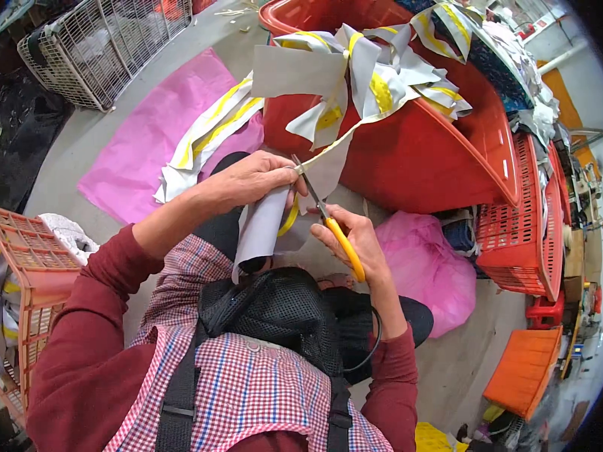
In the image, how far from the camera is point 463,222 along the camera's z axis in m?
0.754

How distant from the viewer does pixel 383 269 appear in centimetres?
30.8

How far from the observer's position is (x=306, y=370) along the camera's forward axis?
9.18 inches

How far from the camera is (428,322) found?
1.547 ft

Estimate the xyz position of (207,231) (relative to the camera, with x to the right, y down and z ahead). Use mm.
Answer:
(-169, 10, 392)

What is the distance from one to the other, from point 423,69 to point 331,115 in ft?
1.520

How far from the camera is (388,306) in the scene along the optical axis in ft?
1.014

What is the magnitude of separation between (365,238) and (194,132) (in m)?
0.762

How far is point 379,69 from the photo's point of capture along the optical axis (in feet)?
1.042

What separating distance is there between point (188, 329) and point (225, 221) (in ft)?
0.686

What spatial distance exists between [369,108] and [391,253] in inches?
25.87

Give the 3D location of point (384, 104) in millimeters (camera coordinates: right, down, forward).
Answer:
(143, -203, 332)

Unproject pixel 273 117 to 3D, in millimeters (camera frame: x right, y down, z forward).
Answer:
(-87, -354, 693)

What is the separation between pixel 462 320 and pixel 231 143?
4.071ft

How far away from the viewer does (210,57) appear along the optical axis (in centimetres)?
80.5

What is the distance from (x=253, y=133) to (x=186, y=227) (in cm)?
60.2

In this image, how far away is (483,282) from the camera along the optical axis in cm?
111.6

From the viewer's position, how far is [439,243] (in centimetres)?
81.9
